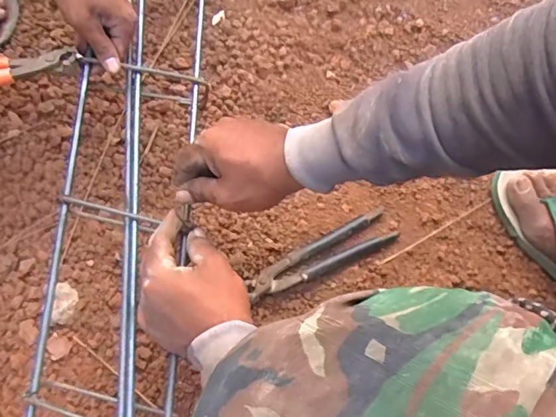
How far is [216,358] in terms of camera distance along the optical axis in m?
0.395

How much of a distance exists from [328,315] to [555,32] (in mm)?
226

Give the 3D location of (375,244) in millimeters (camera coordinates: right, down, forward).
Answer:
(129, 48, 647)

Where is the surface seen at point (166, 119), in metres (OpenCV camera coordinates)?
(-0.158, -0.125, 0.689)

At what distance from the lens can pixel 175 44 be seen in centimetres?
71.7

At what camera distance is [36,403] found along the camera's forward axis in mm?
432

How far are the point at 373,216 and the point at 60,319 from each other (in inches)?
16.70

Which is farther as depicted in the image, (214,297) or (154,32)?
(154,32)

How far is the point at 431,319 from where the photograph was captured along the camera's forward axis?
234mm

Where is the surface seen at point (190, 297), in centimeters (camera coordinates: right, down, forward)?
(-7.5, 7.6, 41.7)

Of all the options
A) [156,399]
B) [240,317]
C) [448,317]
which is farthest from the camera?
[156,399]

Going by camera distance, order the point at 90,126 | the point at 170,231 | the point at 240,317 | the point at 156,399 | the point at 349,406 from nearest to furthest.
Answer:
the point at 349,406, the point at 240,317, the point at 170,231, the point at 156,399, the point at 90,126

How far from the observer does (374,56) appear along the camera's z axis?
0.714 m

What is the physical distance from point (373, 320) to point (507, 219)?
510 mm

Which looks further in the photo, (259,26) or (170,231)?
(259,26)

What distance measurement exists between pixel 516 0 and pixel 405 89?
52.9 cm

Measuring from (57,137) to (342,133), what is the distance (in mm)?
468

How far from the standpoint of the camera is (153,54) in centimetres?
71.3

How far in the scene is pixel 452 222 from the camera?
0.660m

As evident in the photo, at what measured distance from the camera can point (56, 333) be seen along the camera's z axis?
613 mm

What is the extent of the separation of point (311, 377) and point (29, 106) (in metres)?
0.651

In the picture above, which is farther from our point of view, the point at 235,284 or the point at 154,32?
the point at 154,32

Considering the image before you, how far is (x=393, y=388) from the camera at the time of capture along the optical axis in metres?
0.193
